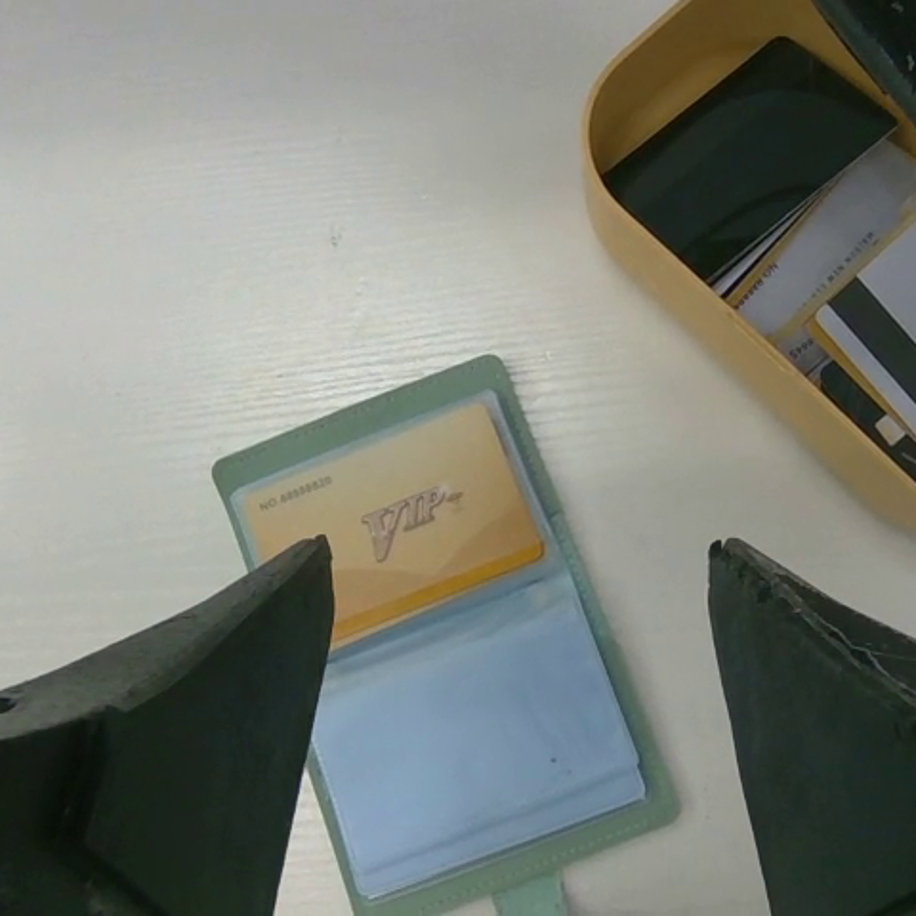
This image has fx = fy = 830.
The gap from the gripper tips to the tan VIP card at [415, 504] is around 4.7 inches.
The forward distance from the fingertips along the gripper's axis to the black card at [718, 176] is 6.4 inches.
With the gripper as reference, the black card at [718, 176] sits to the right.
